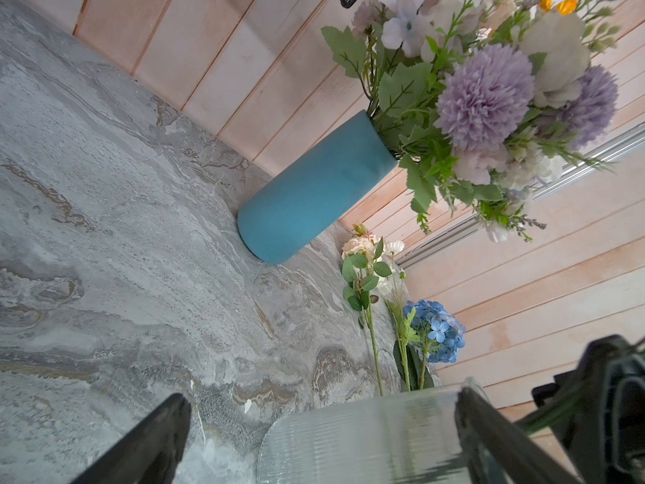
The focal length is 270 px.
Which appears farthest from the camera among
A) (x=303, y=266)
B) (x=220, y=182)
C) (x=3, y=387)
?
(x=303, y=266)

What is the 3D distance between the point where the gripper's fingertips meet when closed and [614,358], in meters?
0.160

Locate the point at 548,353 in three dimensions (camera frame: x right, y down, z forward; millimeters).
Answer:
(553, 255, 661)

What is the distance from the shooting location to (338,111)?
508 mm

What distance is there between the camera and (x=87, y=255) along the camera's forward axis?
22.4 centimetres

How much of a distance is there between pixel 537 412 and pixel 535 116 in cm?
21.6

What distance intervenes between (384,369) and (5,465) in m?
0.483

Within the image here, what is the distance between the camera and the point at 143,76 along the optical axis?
39.6 centimetres

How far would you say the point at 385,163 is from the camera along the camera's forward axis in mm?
303

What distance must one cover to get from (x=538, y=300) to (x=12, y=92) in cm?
99.3

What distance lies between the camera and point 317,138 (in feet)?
1.771

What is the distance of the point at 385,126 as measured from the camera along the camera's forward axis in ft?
0.945

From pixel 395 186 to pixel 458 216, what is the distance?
288mm

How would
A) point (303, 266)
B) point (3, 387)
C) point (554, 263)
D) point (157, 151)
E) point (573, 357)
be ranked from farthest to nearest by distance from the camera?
point (554, 263) > point (573, 357) > point (303, 266) > point (157, 151) > point (3, 387)

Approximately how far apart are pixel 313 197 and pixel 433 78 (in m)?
0.161

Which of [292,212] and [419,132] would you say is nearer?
[419,132]

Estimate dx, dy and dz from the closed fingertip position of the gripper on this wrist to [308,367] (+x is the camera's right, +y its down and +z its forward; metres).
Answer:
(-0.018, 0.104, 0.265)

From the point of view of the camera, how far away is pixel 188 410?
3.63 inches

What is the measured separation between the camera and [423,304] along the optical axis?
2.167 ft

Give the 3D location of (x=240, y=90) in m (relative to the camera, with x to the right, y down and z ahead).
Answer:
(-0.133, -0.227, 0.442)

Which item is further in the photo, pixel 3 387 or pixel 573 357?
pixel 573 357

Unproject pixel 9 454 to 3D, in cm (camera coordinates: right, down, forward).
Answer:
(-17.7, 11.2, 14.7)

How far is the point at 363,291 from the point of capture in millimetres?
551

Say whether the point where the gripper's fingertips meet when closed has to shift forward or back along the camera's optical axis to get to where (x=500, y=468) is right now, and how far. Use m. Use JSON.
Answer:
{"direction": "back", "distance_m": 0.022}

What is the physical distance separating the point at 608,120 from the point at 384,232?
61.4cm

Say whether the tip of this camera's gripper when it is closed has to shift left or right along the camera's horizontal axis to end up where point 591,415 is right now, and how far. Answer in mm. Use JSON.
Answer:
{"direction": "right", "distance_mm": 150}

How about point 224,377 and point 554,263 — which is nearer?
point 224,377
